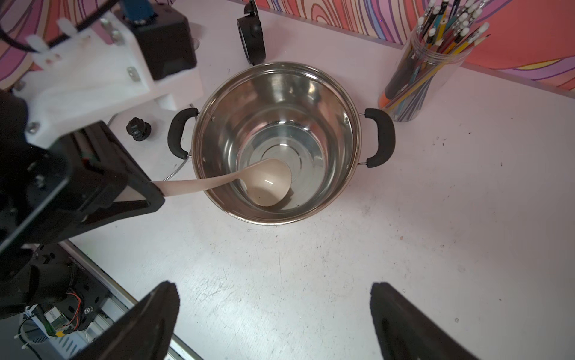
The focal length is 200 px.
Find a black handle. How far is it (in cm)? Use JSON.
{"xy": [386, 130], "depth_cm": 28.5}
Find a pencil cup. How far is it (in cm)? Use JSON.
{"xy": [426, 68], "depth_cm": 30.7}
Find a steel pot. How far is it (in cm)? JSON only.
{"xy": [282, 113], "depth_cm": 43.1}
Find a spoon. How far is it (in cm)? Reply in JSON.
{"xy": [266, 178], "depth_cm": 37.2}
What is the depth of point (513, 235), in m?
0.336
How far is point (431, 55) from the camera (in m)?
0.287
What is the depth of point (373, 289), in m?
0.099
